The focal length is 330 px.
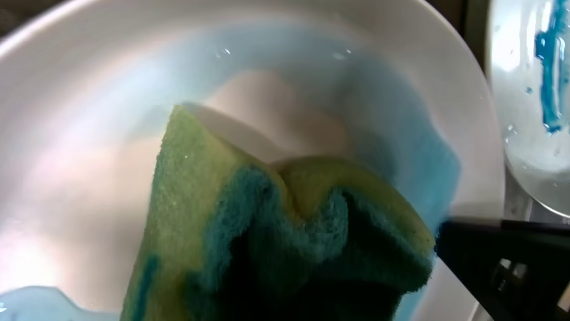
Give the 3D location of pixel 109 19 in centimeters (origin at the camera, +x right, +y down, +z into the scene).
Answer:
(-3.7, -3.0, 6.7)

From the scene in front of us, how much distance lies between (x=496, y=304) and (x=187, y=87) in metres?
0.133

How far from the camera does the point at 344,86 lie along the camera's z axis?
0.337 feet

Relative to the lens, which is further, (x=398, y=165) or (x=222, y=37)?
(x=398, y=165)

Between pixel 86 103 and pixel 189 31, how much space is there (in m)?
0.029

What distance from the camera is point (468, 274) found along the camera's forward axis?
0.132 m

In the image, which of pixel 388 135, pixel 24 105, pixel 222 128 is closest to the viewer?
pixel 24 105

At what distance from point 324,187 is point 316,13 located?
0.049 meters

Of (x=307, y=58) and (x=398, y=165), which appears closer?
(x=307, y=58)

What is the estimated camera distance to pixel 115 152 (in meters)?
0.079

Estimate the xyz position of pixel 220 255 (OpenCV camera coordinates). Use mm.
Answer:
(-16, 23, 78)

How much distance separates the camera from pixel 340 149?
109 mm

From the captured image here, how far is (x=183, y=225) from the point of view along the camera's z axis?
0.079 m

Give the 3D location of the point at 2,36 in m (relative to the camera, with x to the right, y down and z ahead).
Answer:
(-0.057, -0.025, 0.064)

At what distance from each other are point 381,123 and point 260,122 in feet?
0.150

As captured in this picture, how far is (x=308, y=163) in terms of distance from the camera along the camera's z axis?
101mm

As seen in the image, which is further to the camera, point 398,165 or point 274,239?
point 398,165

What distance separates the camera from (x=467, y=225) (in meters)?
0.133

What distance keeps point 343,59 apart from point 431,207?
0.246ft

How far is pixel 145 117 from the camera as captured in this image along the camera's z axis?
79 mm

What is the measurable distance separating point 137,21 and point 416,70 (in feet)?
0.283

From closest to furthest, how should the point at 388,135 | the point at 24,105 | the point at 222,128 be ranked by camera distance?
the point at 24,105, the point at 222,128, the point at 388,135

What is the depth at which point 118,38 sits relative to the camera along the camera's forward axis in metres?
0.070
